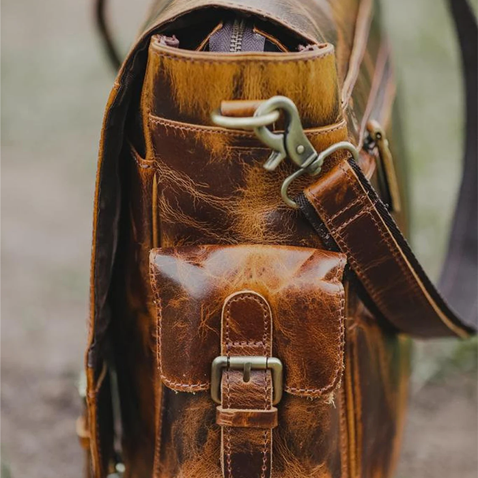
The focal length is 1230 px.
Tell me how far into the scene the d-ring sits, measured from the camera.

24.1 in

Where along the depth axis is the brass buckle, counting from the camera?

25.3 in

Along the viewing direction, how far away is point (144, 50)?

26.1 in

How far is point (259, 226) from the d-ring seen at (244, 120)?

2.7 in

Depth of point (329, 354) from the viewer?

25.4 in

